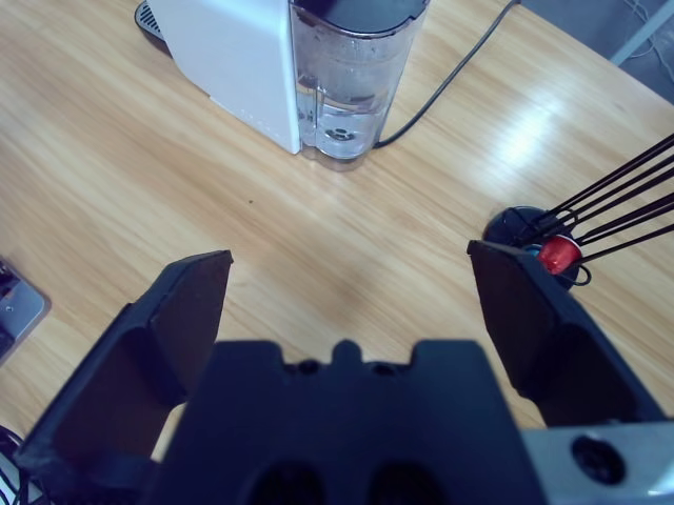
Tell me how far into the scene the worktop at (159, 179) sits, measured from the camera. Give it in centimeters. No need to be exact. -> It's roughly 34cm from the lens.
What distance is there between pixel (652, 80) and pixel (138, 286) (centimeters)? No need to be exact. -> I get 241cm.
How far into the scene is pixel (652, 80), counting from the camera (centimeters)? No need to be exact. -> I'd estimate 155cm.
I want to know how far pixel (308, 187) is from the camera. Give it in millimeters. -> About 352mm from the camera.
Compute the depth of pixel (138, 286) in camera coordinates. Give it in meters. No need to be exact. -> It's 0.30m away.
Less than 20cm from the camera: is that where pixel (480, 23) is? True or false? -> False.
